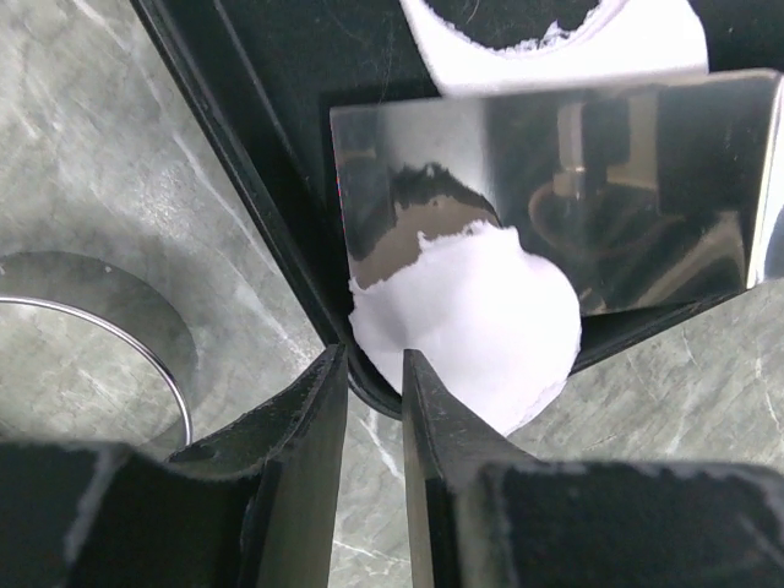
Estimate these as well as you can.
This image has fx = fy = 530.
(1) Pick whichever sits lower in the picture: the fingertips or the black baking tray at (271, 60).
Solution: The fingertips.
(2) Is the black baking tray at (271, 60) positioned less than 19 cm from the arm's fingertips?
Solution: Yes.
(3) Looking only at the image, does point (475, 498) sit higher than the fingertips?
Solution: No.
